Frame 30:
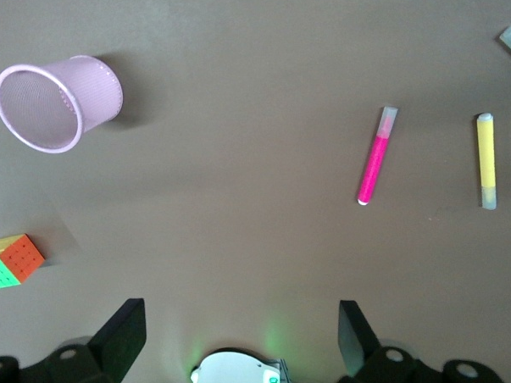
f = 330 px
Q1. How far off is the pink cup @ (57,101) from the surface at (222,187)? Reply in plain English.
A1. I get 0.231 meters.

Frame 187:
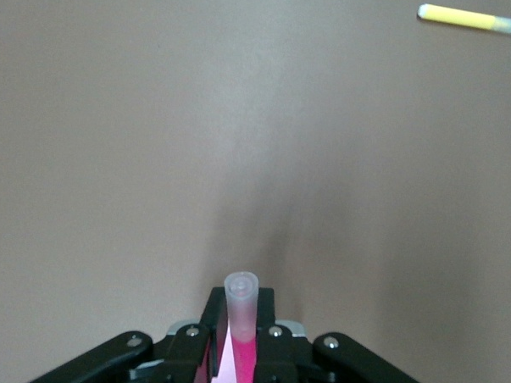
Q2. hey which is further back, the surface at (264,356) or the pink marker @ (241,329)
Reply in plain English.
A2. The more distant is the pink marker @ (241,329).

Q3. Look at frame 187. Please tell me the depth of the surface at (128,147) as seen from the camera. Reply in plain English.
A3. Approximately 0.348 meters.

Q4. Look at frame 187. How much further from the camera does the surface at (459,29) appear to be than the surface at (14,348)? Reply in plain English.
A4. 0.138 meters, approximately.

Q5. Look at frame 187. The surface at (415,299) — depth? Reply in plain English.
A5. 0.317 meters or so.

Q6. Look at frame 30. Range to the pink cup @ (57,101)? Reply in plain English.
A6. Looks like 0.412 meters.

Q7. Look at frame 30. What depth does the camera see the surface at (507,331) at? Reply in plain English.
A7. I'd say 0.536 meters.

